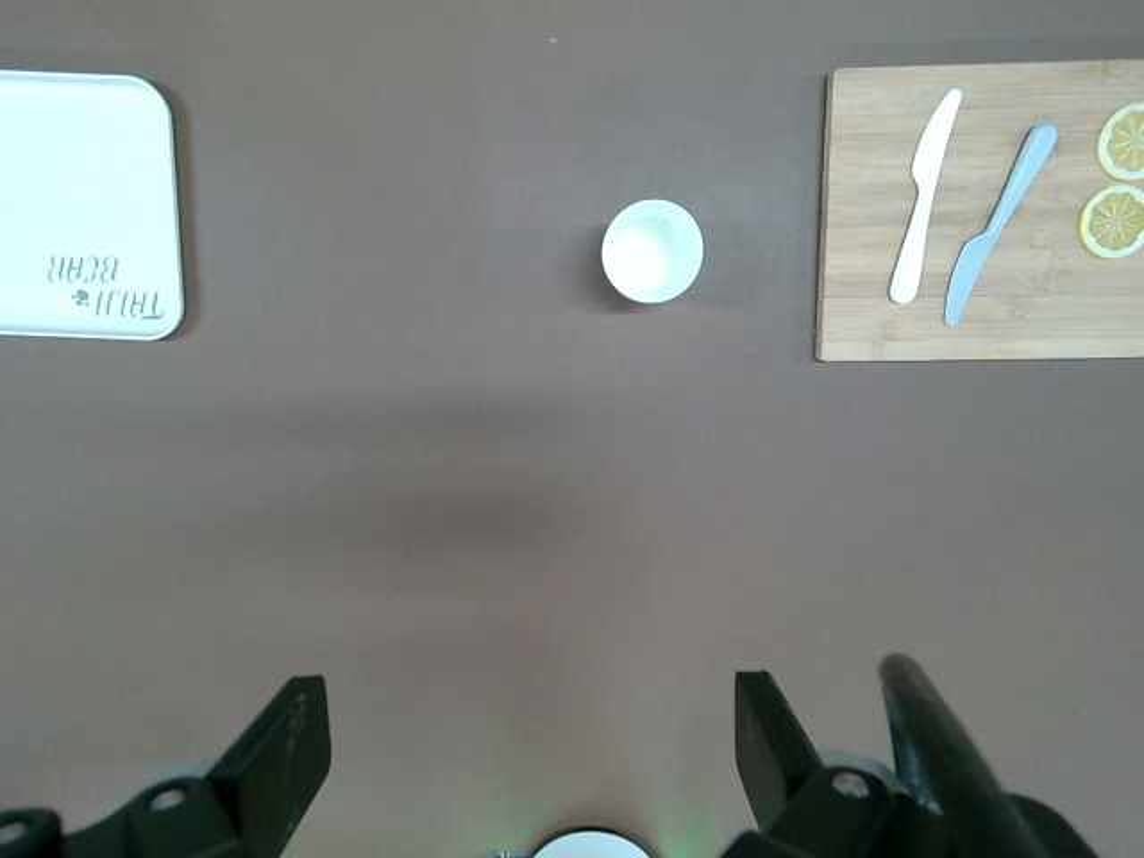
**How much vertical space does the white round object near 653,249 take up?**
6.3 cm

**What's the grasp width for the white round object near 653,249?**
7.7 cm

